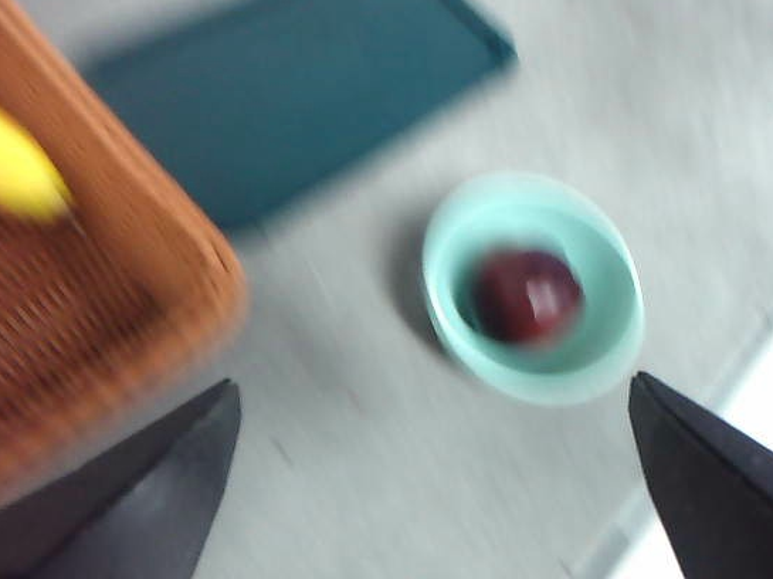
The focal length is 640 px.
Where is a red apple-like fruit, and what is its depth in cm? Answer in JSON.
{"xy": [529, 298], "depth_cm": 33.7}
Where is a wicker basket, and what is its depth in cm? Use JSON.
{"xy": [101, 302], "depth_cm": 32.5}
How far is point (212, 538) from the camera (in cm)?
29.9
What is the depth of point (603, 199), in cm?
45.0
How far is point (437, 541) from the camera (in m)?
0.323
